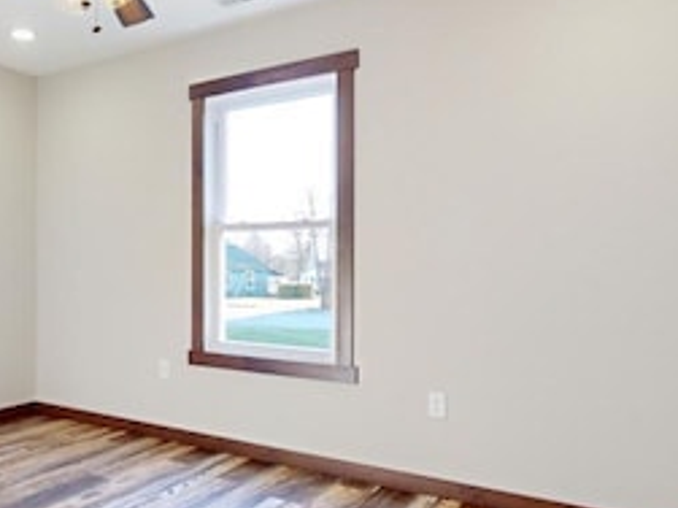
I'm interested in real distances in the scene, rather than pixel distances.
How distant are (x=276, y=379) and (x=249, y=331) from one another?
428mm

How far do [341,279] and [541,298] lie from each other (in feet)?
3.27

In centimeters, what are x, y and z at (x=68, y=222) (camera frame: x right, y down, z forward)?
(-202, -23, 450)

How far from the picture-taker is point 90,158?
4.43 meters

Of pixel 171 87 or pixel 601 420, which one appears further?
pixel 171 87

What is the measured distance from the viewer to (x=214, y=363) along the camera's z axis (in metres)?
3.93

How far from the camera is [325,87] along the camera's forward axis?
3820 mm

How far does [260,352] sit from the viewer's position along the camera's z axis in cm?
391

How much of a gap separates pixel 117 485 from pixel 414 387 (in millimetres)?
1642

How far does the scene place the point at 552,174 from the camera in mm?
3206

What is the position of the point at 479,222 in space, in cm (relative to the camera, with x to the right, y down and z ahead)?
(62, -13, 333)

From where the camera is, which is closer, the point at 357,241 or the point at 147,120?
the point at 357,241

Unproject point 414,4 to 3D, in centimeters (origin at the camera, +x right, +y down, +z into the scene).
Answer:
(32, -123, 354)

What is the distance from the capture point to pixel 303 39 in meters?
3.79

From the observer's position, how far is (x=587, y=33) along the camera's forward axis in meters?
3.20

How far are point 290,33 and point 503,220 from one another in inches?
63.8

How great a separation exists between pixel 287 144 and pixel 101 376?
2086 mm

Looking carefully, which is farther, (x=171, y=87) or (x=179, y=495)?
(x=171, y=87)

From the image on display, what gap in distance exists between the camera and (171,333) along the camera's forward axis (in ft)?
13.4

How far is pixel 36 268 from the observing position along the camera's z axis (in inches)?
182

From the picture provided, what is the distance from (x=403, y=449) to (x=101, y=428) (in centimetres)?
220
